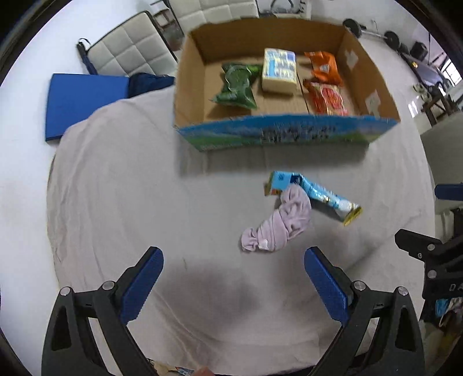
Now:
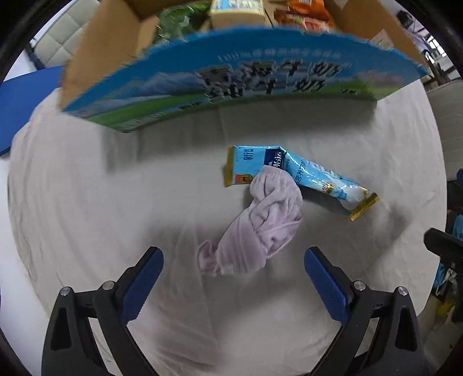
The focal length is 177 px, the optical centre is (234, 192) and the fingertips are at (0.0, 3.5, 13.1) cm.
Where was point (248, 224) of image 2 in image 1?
[278, 216]
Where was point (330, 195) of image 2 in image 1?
[328, 205]
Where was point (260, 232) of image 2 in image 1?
[285, 220]
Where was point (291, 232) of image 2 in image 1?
[303, 224]
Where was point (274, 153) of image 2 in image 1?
[296, 177]
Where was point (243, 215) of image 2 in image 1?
[275, 212]
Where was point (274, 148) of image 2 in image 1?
[296, 175]
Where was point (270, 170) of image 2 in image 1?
[293, 186]
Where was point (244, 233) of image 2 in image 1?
[275, 221]
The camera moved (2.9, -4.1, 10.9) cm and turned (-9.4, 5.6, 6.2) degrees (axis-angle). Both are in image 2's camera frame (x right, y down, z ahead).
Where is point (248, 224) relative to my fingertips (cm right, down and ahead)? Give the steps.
Match in image 1: (278, 216)
Lens distortion: small
Corrected for the turn = (278, 216) rotated by (9.4, -5.6, -6.2) degrees = (260, 183)
Shift in y = 183 − 224 = -41 px
Pixels from centre = 183 − 192 = -9 px
Depth = (focal length × move down − pixels from centre × move ahead) / shift = (177 × (-4.1) − (-9) × 10.9) / (-41) = (-725.7 − (-98.1)) / (-41) = -627.6 / (-41) = 15.3 cm
Right of the camera = (x − centre x) × depth / focal length = (248 − 234) × 15.3 / 177 = 1.2 cm
Down from the camera = (y − centre y) × depth / focal length = (224 − 192) × 15.3 / 177 = 2.8 cm
Offset = (right, down, depth) − fingertips = (1.2, 2.8, 15.3) − (0.0, 3.5, 13.1) = (1.2, -0.7, 2.2) cm
Between the fingers? no
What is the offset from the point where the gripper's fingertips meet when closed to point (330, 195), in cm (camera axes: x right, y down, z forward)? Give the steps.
Match in image 1: (328, 205)
Lens distortion: significant, but it mostly cancels in the depth
Corrected for the turn = (328, 205) rotated by (9.4, -5.6, -6.2) degrees = (307, 167)
Shift in y = 167 − 195 = -28 px
Pixels from centre = 167 − 192 = -25 px
Depth = (focal length × move down − pixels from centre × move ahead) / shift = (177 × (-4.1) − (-25) × 10.9) / (-28) = (-725.7 − (-272.5)) / (-28) = -453.2 / (-28) = 16.2 cm
Right of the camera ≈ 9.9 cm
Down from the camera ≈ 0.3 cm
Offset = (right, down, depth) − fingertips = (9.9, 0.3, 16.2) − (0.0, 3.5, 13.1) = (9.9, -3.2, 3.1) cm
Between the fingers? no
